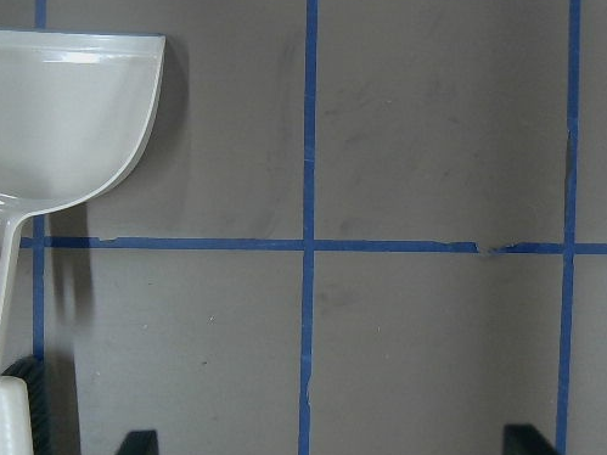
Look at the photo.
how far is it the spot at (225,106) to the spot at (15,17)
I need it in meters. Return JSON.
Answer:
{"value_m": 0.203}
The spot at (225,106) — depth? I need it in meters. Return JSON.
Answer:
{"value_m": 0.505}
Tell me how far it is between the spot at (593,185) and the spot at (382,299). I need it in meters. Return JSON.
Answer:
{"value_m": 0.218}
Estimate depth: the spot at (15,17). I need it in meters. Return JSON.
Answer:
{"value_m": 0.496}
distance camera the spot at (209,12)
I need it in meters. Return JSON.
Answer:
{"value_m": 0.502}
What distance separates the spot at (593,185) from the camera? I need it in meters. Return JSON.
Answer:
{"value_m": 0.516}
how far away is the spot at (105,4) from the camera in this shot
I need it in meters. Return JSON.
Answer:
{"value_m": 0.498}
